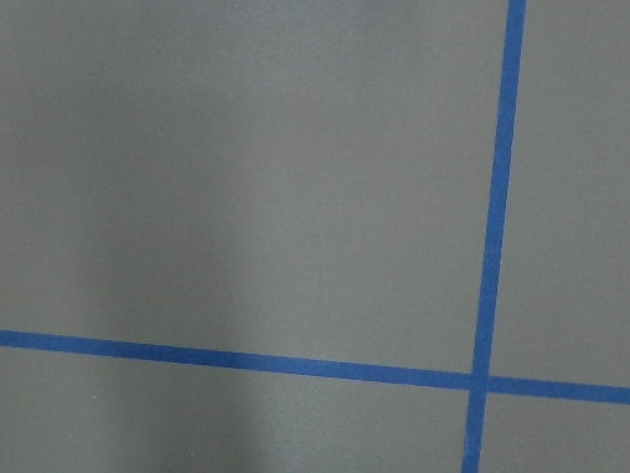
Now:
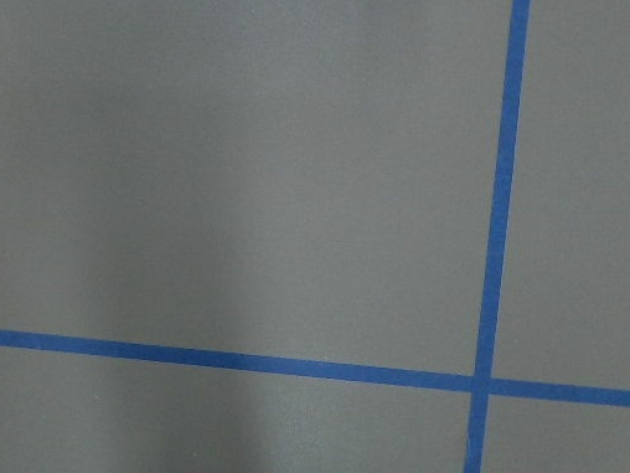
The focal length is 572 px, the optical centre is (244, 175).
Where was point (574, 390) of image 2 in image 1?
[573, 387]
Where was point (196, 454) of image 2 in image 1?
[194, 454]
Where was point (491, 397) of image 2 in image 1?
[489, 395]
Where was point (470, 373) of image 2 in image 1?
[468, 370]
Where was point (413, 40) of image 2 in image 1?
[410, 38]
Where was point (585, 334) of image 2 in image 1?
[584, 331]
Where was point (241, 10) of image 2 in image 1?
[237, 8]
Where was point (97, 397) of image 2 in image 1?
[95, 397]
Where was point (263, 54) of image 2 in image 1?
[260, 52]
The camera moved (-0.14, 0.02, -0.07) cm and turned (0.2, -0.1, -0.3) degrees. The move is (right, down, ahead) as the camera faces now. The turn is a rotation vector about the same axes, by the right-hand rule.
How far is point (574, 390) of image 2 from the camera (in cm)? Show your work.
Same point in image 1: (573, 387)
Lens distortion: small
Corrected for the turn = (573, 387) rotated by (-0.2, 0.1, 0.3) degrees = (574, 391)
Disparity in y = 391 - 390 = 1 px, too small to triangulate
Depth by eye: about 33.9 cm
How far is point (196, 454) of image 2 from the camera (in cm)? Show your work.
Same point in image 1: (194, 454)
Lens distortion: small
Corrected for the turn = (194, 454) rotated by (-0.2, 0.1, 0.3) degrees = (193, 456)
Disparity in x = 193 - 196 = -3 px, too small to triangulate
Depth by eye: about 35.1 cm
